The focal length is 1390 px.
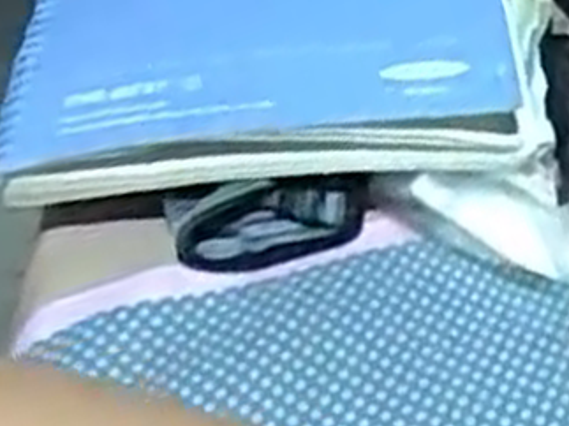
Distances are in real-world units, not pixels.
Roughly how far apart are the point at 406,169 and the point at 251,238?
5.6 centimetres

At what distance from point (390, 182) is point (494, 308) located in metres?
0.054

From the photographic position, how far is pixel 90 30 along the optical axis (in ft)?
2.083

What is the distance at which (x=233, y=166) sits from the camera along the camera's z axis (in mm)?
450

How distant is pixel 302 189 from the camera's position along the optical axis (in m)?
0.457

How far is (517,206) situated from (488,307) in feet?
0.117

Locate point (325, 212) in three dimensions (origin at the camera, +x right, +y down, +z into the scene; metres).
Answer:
(0.013, 0.000, 0.458)

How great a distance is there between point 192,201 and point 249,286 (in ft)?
0.114

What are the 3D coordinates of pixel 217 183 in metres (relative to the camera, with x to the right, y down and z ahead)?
(-0.021, -0.009, 0.453)

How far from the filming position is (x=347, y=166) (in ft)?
1.467

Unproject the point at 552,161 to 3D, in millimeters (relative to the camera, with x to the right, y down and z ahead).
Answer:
(88, -17, 451)

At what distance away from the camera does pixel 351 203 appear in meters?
0.461

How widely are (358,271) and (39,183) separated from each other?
106mm

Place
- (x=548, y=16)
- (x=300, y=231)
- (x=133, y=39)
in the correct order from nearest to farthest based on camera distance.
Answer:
(x=300, y=231)
(x=548, y=16)
(x=133, y=39)

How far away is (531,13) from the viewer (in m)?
0.521

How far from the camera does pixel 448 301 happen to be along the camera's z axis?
441 millimetres

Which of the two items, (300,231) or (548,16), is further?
(548,16)

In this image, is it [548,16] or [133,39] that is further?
[133,39]

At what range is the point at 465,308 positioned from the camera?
0.438 metres

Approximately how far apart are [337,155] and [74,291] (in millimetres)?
94

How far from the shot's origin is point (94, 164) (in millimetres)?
454

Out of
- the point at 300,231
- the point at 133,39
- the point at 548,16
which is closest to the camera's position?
the point at 300,231
